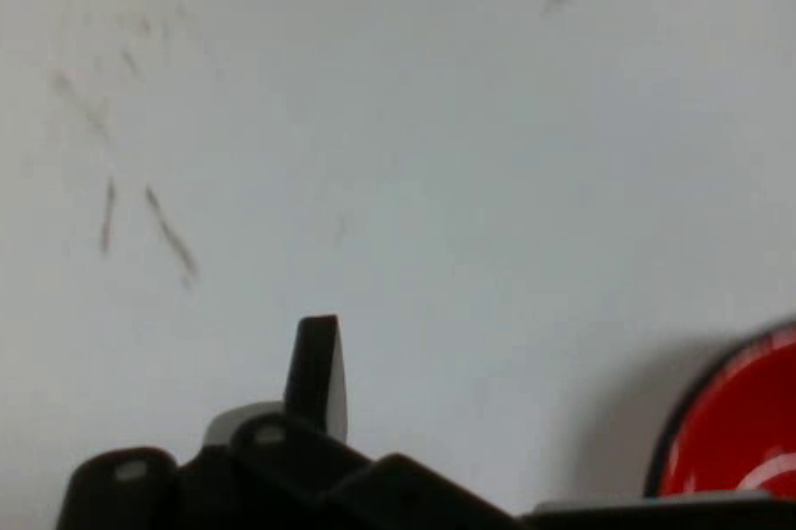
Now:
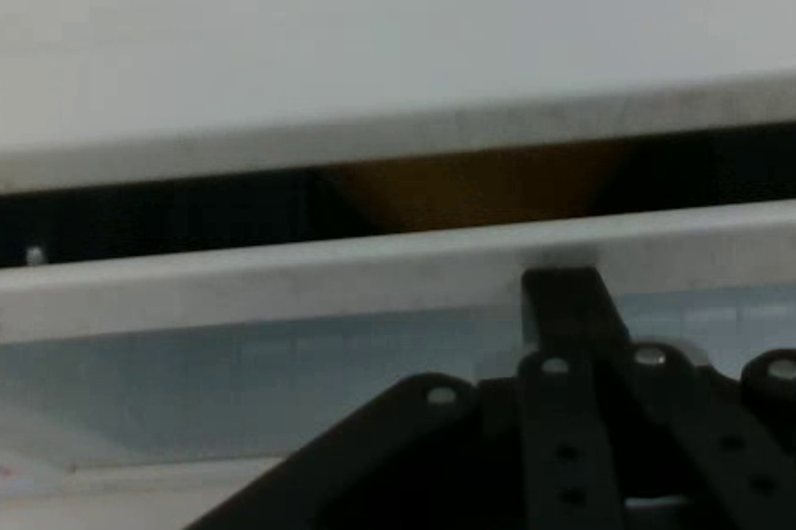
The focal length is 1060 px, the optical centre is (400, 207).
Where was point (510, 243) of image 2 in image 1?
out of view
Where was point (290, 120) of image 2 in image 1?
out of view
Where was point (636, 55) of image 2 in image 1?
out of view
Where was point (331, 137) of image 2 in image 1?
out of view
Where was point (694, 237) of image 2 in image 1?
out of view
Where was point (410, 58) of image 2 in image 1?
out of view
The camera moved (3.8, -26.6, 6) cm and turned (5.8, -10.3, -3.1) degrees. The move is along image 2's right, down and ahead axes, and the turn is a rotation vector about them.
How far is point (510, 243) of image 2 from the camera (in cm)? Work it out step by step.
Same point in image 1: out of view, so can't triangulate
Depth ≈ 19.6 cm
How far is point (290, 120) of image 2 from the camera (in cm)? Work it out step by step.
Same point in image 1: out of view, so can't triangulate
Depth ≈ 18.4 cm
